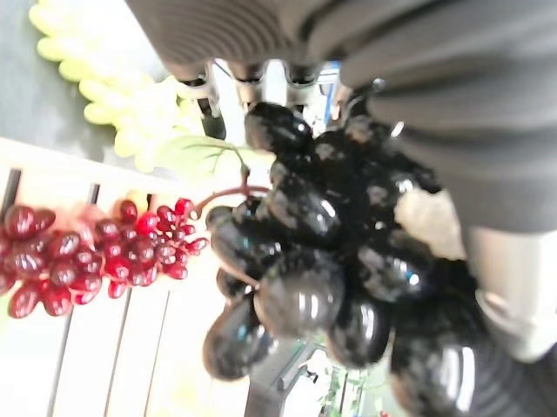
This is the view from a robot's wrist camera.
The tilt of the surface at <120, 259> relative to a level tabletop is 38 deg.
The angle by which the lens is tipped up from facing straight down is 64 deg.
